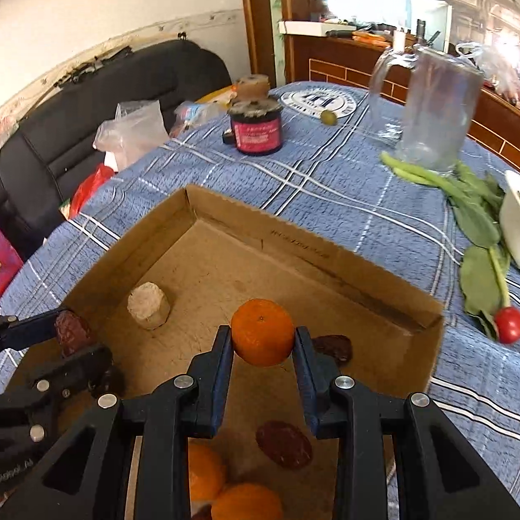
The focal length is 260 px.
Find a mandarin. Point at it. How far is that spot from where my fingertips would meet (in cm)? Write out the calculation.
Where the fingertips would meet: at (262, 336), depth ~ 12.9 cm
Mandarin: at (262, 327), depth ~ 10.8 cm
Forward = object depth - fingertip depth = 10.8 - 12.9 = -2.1 cm
Right of the fingertips ~ 0.0 cm
Down from the fingertips ~ -1.0 cm
Straight-line distance = sqrt(forward**2 + right**2 + down**2) = sqrt((-2.1)**2 + 0.0**2 + (-1.0)**2) = 2.3 cm
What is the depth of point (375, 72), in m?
0.182
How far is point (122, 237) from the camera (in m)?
0.163
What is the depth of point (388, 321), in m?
0.151
